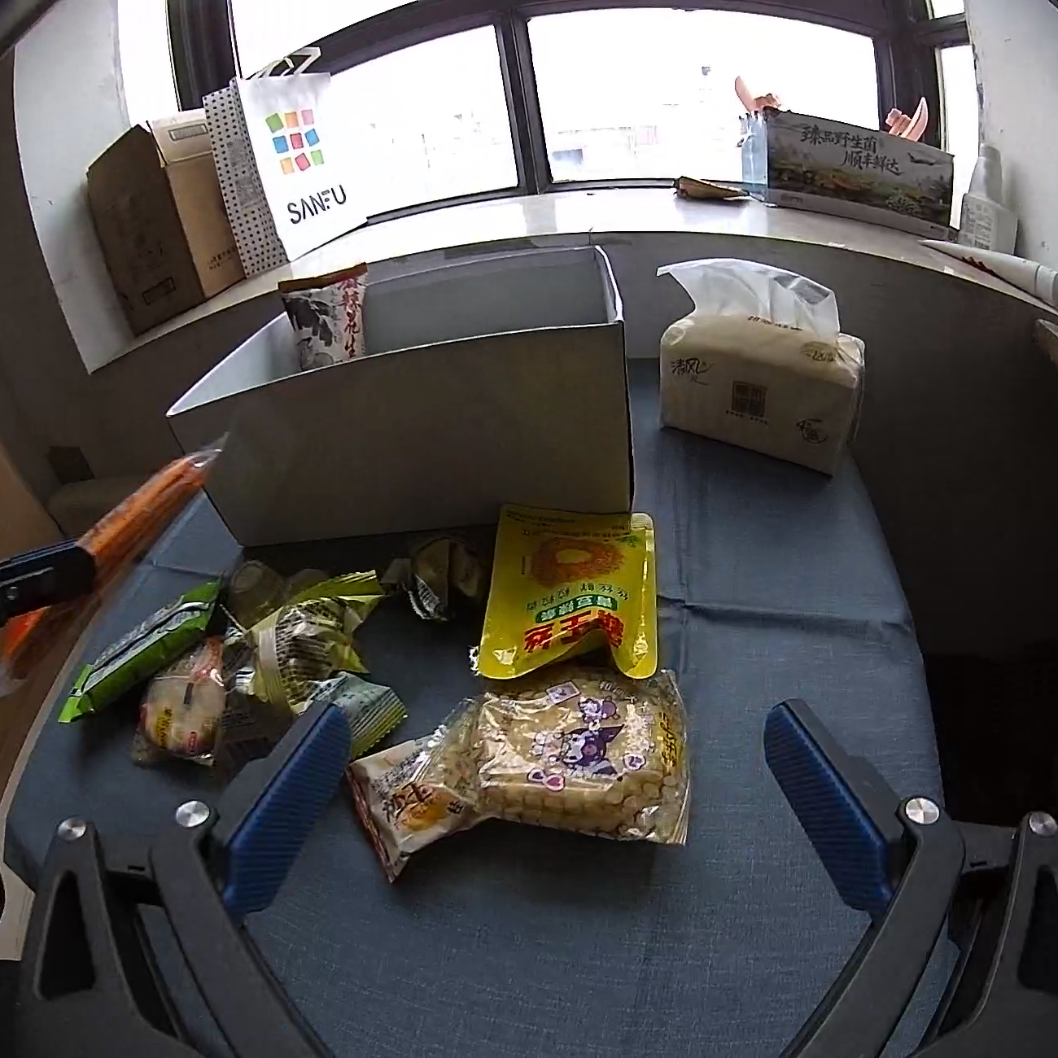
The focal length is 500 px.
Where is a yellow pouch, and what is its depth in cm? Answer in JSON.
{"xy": [570, 595], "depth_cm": 22.5}
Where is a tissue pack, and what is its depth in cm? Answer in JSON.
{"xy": [758, 391], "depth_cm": 29.2}
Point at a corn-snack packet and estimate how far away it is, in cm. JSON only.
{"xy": [587, 758], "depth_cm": 16.7}
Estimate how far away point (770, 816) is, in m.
0.17
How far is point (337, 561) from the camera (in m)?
0.30
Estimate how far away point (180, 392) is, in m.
0.58
